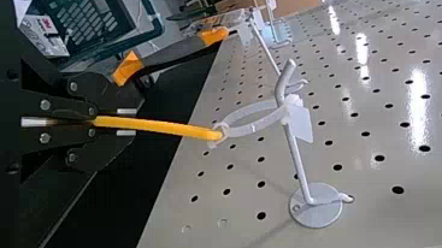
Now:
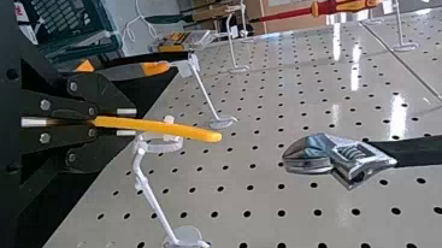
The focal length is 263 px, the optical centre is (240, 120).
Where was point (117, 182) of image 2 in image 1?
[195, 164]
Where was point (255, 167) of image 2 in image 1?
[359, 115]
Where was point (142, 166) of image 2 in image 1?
[221, 143]
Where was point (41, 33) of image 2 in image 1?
[70, 45]
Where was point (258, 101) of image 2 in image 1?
[321, 62]
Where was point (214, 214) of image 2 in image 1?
[338, 167]
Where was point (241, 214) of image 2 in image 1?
[372, 160]
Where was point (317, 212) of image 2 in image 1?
out of view
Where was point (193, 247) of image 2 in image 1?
[333, 203]
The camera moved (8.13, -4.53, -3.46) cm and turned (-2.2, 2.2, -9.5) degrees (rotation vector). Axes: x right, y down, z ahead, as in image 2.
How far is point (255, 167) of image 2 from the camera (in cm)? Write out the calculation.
In image 1: (359, 115)
Lens distortion: small
Corrected for the turn = (359, 115) rotated by (2.2, -2.2, 9.5) degrees = (347, 124)
Disparity in x = 347 - 255 = 92 px
Pixels from centre = 347 - 240 = 107 px
Depth = (focal length * move right - pixels from centre * move ahead) / disparity = (263 * 8.13 - 107 * (-3.46)) / 92 = (2138.19 - (-370.22)) / 92 = 2508.41 / 92 = 27.3 cm
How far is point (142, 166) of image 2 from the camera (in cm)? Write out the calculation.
In image 1: (221, 143)
Lens distortion: small
Corrected for the turn = (221, 143) rotated by (2.2, -2.2, 9.5) degrees = (208, 129)
Disparity in x = 208 - 142 = 66 px
Pixels from centre = 208 - 240 = -32 px
Depth = (focal length * move right - pixels from centre * move ahead) / disparity = (263 * 8.13 - (-32) * (-3.46)) / 66 = (2138.19 - 110.72) / 66 = 2027.47 / 66 = 30.7 cm
